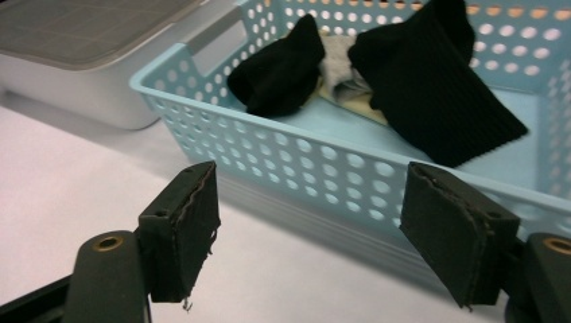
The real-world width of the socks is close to 9.2 cm.
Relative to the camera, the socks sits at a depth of 26.6 cm.
